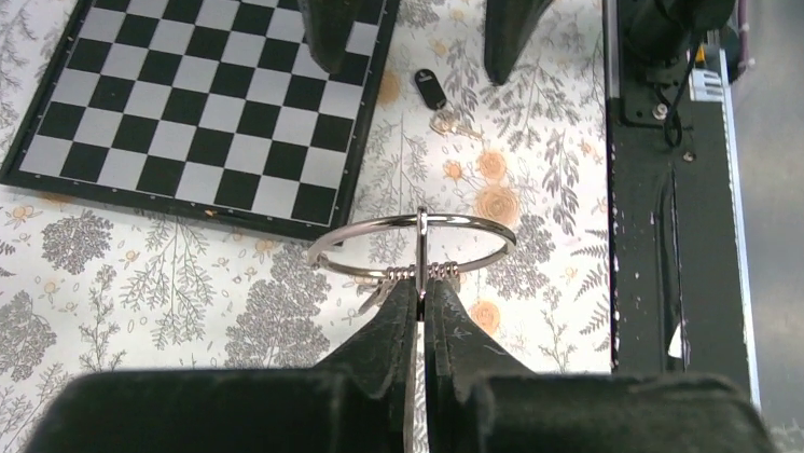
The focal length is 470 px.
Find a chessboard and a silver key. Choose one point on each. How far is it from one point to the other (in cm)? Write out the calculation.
Chessboard: pixel (192, 122), depth: about 43.1 cm
Silver key: pixel (446, 124), depth: about 46.4 cm
Difference in the image plane: about 23.9 cm
Depth difference = 46.4 - 43.1 = 3.3 cm
Distance = sqrt(difference in the image plane^2 + depth difference^2) = sqrt(23.9^2 + 3.3^2) = 24.1 cm
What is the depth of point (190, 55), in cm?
44.9
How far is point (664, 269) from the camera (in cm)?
43.4
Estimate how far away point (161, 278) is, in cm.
41.4
